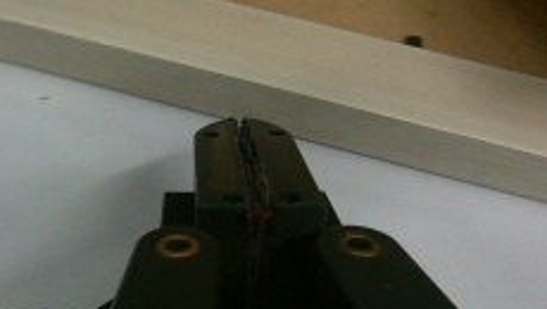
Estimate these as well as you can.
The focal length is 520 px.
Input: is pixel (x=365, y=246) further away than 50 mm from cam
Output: yep
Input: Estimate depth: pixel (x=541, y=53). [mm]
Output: approximately 164 mm
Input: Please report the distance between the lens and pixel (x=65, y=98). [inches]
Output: approximately 5 in
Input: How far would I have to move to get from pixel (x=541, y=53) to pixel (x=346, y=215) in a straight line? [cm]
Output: approximately 8 cm
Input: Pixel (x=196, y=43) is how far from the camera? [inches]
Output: approximately 5 in
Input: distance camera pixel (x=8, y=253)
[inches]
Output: approximately 4 in
